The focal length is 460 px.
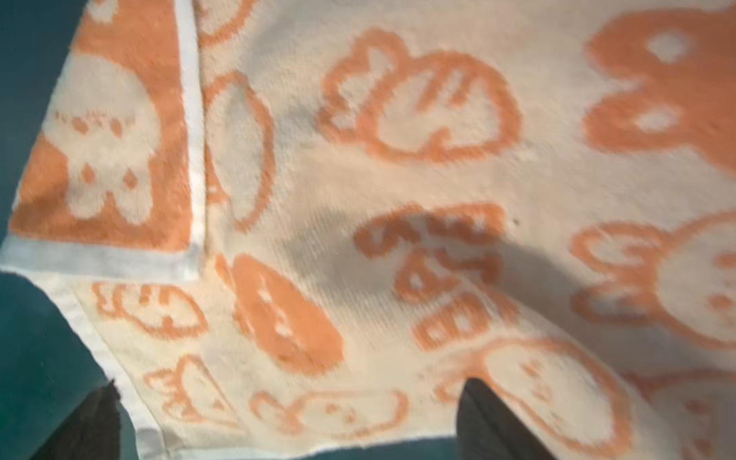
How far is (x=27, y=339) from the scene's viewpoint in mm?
241

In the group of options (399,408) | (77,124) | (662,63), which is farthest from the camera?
(399,408)

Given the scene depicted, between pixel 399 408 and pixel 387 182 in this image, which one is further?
pixel 399 408

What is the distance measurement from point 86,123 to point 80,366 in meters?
0.156

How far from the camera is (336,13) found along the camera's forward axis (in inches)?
4.76

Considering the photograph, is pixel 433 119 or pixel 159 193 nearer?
pixel 433 119

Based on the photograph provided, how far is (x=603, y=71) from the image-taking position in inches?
5.00

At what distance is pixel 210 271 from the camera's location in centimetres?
18.0

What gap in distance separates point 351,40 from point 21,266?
0.160 metres

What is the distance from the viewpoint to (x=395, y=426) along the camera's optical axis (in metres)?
0.211

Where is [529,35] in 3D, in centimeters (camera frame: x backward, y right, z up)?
(-12.3, 4.1, 4.8)

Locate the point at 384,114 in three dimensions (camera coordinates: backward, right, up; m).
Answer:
(-0.136, 0.004, 0.033)

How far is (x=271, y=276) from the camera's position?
0.170 meters

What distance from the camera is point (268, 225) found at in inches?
6.24

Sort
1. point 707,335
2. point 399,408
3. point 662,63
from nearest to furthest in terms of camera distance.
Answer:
point 662,63, point 707,335, point 399,408

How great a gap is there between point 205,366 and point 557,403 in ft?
0.471

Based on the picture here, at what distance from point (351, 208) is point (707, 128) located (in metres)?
0.095

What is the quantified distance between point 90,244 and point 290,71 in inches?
4.27

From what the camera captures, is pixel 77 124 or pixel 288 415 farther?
pixel 288 415

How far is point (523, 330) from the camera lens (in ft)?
0.554

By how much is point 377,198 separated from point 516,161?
0.042 m

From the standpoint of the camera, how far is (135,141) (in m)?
0.151

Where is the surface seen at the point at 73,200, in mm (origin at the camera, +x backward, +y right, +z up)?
(-163, -116, 10)
